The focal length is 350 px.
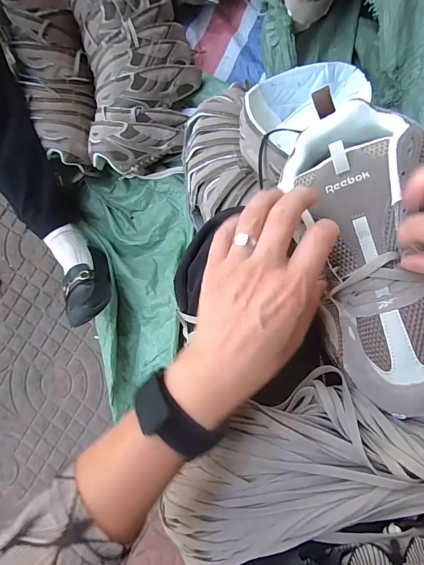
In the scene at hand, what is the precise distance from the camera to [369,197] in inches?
10.21

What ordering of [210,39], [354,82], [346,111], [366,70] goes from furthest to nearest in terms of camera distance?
[210,39] > [366,70] > [354,82] > [346,111]

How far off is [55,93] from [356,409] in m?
0.844

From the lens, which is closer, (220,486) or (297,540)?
(297,540)

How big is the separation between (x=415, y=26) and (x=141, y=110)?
1.787 ft

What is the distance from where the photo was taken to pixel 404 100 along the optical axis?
0.654m

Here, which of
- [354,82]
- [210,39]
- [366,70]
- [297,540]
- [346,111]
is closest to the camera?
[297,540]

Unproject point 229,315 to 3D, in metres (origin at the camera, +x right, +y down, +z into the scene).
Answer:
(0.012, 0.022, 0.230)

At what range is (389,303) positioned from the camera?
0.260 metres

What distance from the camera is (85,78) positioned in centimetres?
80.9

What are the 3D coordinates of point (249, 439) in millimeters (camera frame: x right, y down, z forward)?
(34, 136, 296)

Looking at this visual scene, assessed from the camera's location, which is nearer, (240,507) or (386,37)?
(240,507)

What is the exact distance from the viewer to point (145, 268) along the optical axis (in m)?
0.847

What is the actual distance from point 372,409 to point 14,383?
908 millimetres

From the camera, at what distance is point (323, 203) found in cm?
27.6

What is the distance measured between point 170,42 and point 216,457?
0.830 m

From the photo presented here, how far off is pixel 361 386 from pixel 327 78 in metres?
0.555

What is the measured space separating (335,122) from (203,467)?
0.324m

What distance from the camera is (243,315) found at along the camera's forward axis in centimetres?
22.5

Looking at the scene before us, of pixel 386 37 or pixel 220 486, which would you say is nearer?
pixel 220 486

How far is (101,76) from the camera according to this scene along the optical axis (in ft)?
2.479

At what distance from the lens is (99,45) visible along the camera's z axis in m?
0.757

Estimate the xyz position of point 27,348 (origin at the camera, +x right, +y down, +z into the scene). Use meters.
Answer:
(-0.458, 0.168, 0.907)
